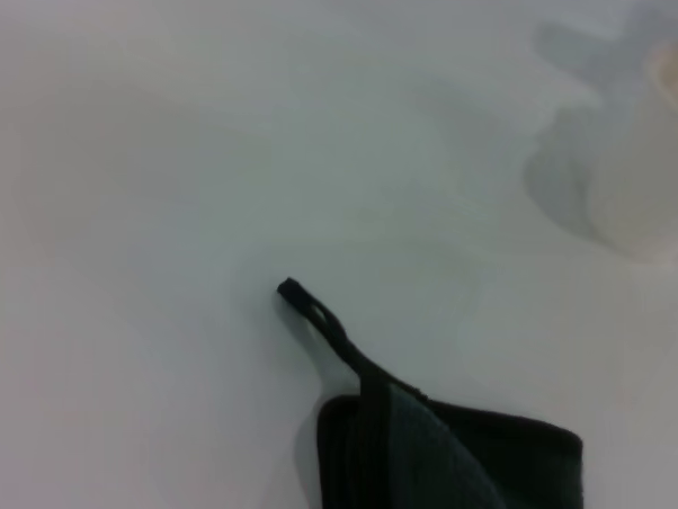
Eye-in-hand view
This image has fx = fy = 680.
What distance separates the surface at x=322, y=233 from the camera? In this image, the depth of the surface at x=322, y=233 is roughly 290 millimeters.
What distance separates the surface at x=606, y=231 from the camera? In this image, the depth of the surface at x=606, y=231 is roughly 321 millimeters.
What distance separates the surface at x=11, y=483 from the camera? In this image, the depth of the surface at x=11, y=483 is roughly 203 millimeters.
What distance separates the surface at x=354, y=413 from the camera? In this image, the depth of the surface at x=354, y=413 is roughly 233 millimeters.
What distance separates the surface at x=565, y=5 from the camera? In this image, the depth of the surface at x=565, y=5 is roughly 464 millimeters.
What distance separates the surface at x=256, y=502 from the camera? In this image, the depth of the surface at x=256, y=502 is roughly 214 millimeters.
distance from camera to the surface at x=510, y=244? The camera is separated from the surface at x=510, y=244 by 309 millimeters.
